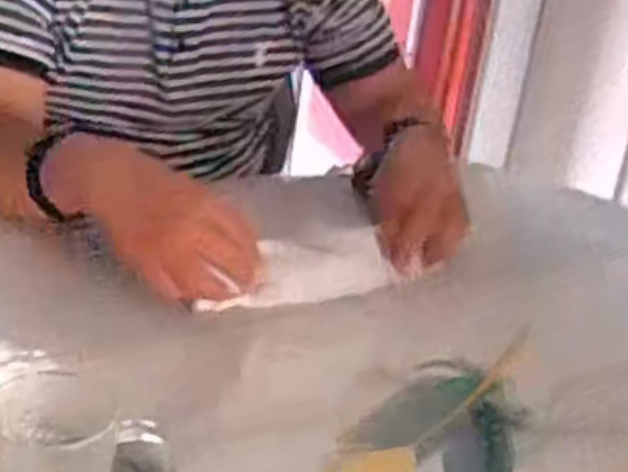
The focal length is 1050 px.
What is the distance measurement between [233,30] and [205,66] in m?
0.05

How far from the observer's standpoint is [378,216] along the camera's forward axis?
967 mm

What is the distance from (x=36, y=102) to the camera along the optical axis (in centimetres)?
111.0

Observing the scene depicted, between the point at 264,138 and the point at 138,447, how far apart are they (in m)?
0.72

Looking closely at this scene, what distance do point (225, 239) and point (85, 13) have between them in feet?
1.24

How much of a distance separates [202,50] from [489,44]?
1592mm

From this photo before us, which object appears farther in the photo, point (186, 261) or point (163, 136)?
point (163, 136)

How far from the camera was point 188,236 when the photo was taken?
87.1 cm

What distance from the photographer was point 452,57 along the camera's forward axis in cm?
267.4

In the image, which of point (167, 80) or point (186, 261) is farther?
point (167, 80)

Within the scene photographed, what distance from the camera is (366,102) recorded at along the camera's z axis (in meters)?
1.32

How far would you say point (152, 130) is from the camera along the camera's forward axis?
1205 mm

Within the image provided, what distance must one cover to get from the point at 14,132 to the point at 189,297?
1.184 ft

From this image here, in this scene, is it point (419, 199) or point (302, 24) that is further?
point (302, 24)

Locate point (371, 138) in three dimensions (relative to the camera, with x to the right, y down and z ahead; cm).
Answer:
(7.2, -12.3, 133.0)

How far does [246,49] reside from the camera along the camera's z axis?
1242 millimetres

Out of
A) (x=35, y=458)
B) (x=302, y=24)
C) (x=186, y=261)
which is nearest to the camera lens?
(x=35, y=458)

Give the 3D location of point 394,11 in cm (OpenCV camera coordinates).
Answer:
(22.1, -61.7, 291.0)

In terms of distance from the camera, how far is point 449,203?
98.7 centimetres

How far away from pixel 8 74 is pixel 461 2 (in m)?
1.73

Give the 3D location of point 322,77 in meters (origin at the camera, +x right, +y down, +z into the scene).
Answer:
(0.010, -0.194, 1.292)

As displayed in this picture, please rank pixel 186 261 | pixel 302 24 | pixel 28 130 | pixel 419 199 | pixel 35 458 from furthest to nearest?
1. pixel 302 24
2. pixel 28 130
3. pixel 419 199
4. pixel 186 261
5. pixel 35 458

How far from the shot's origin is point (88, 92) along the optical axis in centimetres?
113.8
